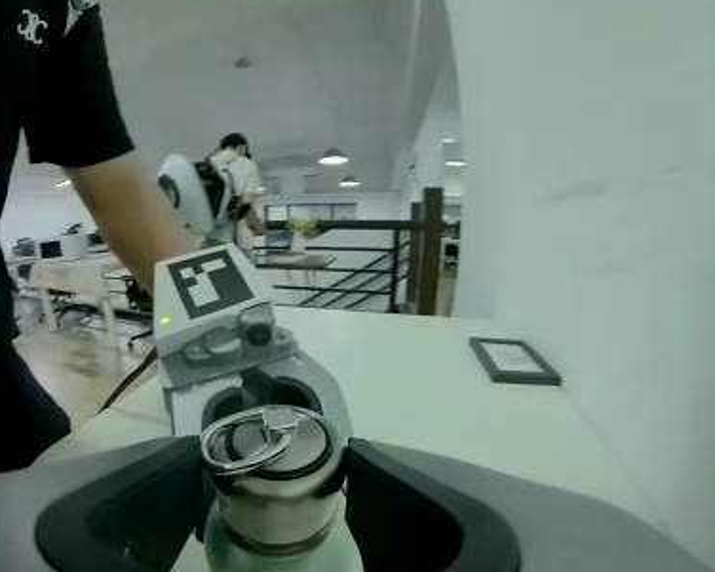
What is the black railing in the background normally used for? It keeps people from falling over an edge.
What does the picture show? A gripper holds a bottle with a metal lid above a pale table in an office-like room, with a person's arm reaching in and another person in the background.
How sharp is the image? Rather soft and slightly blurry
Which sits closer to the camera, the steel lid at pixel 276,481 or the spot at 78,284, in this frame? steel lid at pixel 276,481
